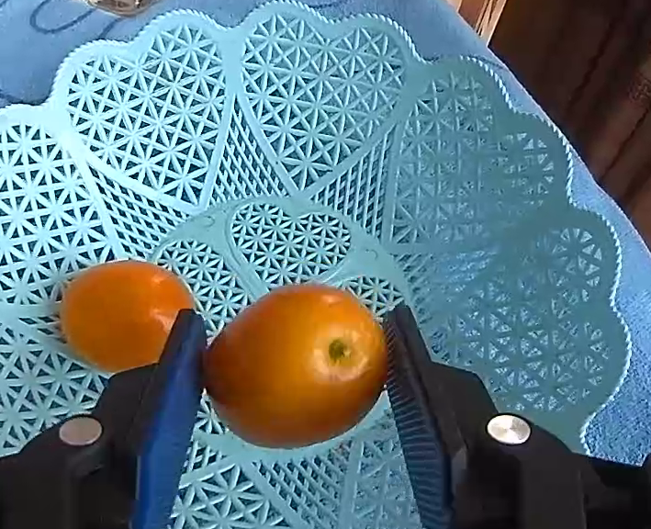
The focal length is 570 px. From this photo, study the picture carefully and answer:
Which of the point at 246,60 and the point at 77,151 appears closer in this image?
the point at 77,151

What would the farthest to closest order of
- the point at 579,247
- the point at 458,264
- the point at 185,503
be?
the point at 458,264 → the point at 579,247 → the point at 185,503

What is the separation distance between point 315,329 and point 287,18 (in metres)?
0.151

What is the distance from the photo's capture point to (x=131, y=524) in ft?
0.222

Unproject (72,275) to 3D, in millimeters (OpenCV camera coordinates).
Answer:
(-89, 6, 187)

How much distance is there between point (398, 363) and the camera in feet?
0.342

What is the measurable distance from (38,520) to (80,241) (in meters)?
0.149

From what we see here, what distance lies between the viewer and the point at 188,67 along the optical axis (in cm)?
20.7

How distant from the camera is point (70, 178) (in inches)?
7.47

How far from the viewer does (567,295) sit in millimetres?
178

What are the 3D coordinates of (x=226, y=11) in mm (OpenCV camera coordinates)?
(-54, -138, 286)

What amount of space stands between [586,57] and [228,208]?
0.922 metres

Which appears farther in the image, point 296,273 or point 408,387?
point 296,273

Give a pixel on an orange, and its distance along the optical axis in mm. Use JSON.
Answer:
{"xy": [294, 367], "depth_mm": 98}

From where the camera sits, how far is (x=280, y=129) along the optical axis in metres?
0.225

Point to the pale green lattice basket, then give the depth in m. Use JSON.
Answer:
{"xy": [483, 161], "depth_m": 0.206}

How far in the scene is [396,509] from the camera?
159mm

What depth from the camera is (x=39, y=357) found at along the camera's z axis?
0.541ft

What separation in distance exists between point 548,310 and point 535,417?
3.7 centimetres
